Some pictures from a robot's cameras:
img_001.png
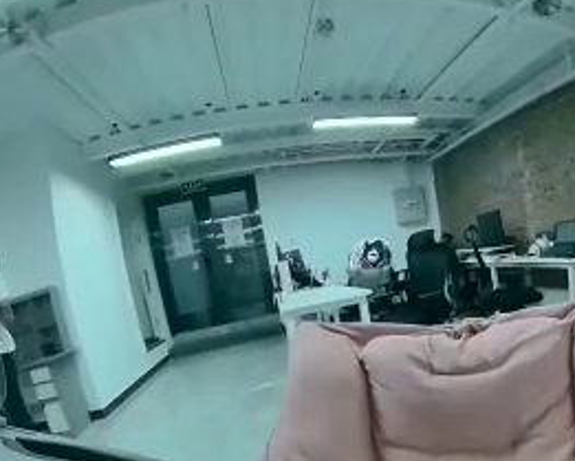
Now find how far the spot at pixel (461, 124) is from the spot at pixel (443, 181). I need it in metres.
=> 0.90m
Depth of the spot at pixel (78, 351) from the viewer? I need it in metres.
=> 2.96m
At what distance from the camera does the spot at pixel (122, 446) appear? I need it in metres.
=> 2.26m
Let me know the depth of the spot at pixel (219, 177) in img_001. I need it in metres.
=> 5.25m
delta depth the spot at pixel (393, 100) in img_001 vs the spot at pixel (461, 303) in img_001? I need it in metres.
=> 1.53m
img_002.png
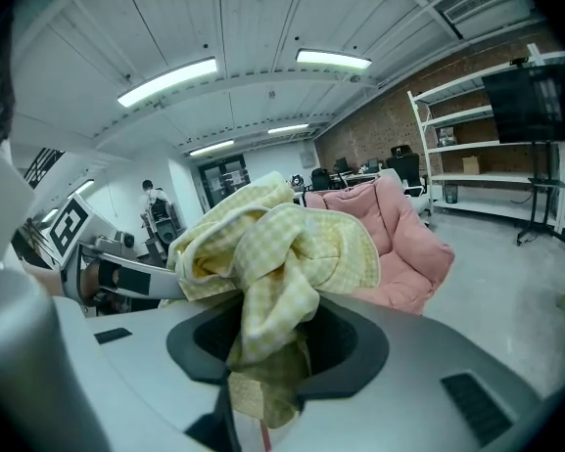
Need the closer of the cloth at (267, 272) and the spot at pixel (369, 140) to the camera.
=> The cloth at (267, 272)
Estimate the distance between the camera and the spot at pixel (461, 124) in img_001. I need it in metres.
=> 4.57m
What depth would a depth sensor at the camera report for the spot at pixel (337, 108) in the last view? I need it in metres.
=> 3.66m
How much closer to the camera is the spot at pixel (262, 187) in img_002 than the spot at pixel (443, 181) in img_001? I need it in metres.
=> 4.78m
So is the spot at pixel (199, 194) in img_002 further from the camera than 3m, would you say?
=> Yes
